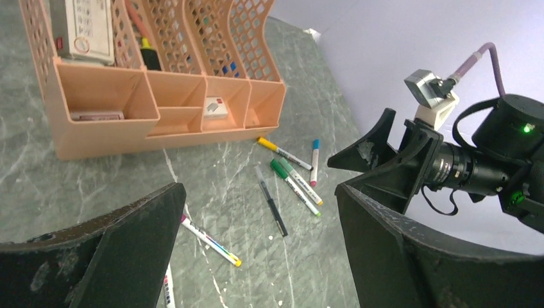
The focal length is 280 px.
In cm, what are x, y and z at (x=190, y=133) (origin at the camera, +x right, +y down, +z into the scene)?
(-11.9, -3.3, 40.6)

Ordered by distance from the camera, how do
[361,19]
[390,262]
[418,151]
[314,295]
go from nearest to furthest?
[390,262] < [418,151] < [314,295] < [361,19]

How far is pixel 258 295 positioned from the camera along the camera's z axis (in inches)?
15.33

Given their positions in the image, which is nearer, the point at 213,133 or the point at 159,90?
the point at 159,90

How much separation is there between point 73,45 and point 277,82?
0.285 m

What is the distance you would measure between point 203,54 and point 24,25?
245mm

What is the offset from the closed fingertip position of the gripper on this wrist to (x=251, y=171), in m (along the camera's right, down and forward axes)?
(-0.027, 0.010, 0.326)

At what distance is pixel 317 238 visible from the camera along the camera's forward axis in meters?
0.513

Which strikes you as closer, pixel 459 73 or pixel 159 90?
pixel 459 73

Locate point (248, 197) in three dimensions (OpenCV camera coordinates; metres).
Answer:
(-0.037, 0.068, 0.448)

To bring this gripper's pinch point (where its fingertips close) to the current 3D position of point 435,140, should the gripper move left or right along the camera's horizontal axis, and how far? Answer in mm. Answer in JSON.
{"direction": "right", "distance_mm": 173}

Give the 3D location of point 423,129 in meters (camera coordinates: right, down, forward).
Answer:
(0.178, -0.031, 0.324)

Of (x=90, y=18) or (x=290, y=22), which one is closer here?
(x=90, y=18)

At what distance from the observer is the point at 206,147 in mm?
434

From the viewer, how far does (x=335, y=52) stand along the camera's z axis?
898mm

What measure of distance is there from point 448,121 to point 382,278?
76.9cm

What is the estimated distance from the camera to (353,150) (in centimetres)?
40.8

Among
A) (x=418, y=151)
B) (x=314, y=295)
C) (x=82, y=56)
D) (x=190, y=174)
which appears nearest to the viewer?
(x=418, y=151)

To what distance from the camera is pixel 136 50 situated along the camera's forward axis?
31.9cm

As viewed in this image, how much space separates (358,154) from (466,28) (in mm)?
523

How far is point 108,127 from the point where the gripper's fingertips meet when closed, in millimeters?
201

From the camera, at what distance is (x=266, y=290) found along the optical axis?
401 mm

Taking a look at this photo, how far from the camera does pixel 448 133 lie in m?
0.712

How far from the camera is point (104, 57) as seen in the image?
1.118 feet

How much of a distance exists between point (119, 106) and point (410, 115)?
72.6 centimetres

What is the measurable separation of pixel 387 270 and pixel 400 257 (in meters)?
0.011

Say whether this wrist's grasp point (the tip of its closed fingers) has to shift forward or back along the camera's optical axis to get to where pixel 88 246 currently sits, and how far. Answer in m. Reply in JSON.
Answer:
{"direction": "back", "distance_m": 0.078}
